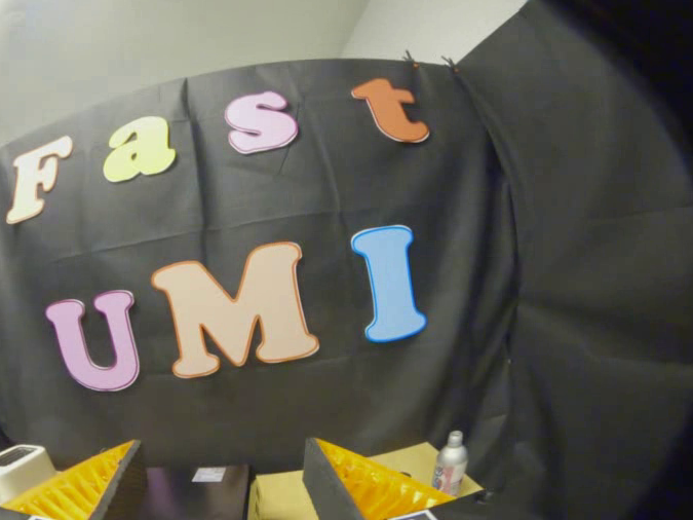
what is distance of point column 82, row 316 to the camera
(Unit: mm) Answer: 644 millimetres
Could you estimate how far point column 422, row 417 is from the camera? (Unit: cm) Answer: 77.2 centimetres
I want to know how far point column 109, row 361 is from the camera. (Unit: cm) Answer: 64.1 centimetres
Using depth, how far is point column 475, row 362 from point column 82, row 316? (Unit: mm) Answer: 1053 millimetres
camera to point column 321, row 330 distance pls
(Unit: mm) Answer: 754 millimetres
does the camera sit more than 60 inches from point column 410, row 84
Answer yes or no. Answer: No
